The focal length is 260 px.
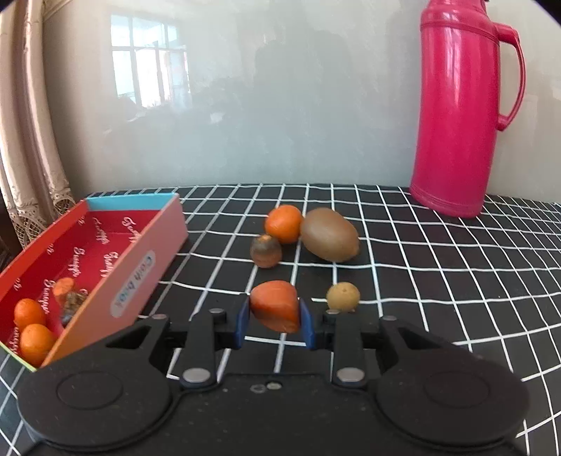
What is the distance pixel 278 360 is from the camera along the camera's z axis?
17.3 centimetres

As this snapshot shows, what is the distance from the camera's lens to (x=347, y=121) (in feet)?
1.28

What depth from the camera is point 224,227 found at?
0.33 metres

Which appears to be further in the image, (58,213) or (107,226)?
(58,213)

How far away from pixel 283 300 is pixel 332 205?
25.8 cm

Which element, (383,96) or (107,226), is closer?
(107,226)

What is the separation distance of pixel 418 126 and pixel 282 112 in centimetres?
23.6

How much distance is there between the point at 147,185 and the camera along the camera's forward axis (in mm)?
519

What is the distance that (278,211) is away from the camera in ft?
0.91

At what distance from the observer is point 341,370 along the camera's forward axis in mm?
59

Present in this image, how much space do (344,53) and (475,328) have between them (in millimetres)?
413

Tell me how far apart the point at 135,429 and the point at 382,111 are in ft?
1.53

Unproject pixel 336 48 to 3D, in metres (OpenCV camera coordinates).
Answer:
(0.100, -0.303, 0.326)

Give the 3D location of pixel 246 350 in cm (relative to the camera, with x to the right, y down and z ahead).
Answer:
(-2.0, 8.3, 18.1)

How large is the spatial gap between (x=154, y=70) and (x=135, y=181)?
248mm

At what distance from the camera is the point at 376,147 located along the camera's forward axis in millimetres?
405

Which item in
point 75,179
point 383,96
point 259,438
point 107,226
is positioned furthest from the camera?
point 75,179

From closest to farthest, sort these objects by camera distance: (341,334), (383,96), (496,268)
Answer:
1. (341,334)
2. (496,268)
3. (383,96)

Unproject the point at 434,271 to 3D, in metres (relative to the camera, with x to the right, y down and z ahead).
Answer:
(0.166, 0.033, 0.231)

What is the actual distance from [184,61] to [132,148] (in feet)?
0.71

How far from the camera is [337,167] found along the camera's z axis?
17.25 inches

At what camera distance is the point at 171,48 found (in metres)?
0.35

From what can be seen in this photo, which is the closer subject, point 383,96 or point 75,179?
point 383,96
